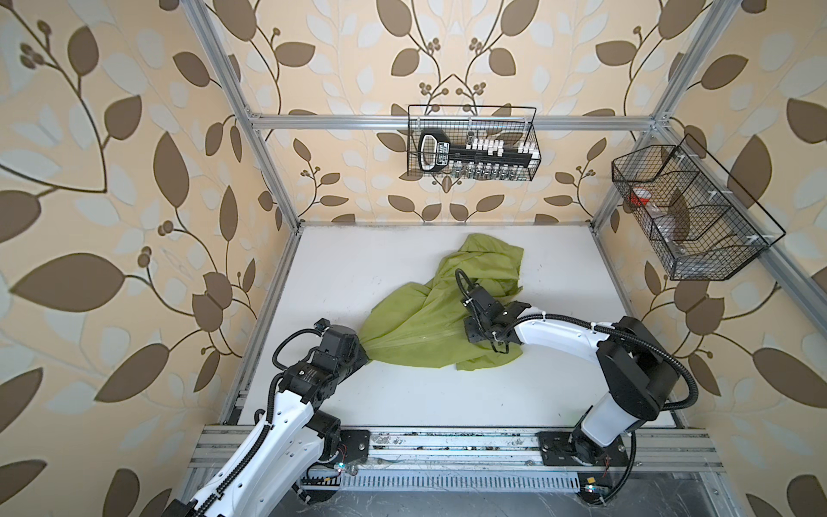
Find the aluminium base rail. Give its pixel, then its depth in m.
(392, 450), 0.768 m
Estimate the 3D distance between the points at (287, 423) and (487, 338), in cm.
40.7
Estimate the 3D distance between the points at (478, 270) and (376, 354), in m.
0.383
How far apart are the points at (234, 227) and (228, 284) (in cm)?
16.5
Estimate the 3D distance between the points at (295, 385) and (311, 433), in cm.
15.6
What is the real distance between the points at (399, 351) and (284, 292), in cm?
45.5
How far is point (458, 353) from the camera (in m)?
0.874
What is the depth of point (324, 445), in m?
0.642
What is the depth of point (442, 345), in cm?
87.6
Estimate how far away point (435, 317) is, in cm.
89.2
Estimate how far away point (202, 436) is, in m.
0.776
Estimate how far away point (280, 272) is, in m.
1.148
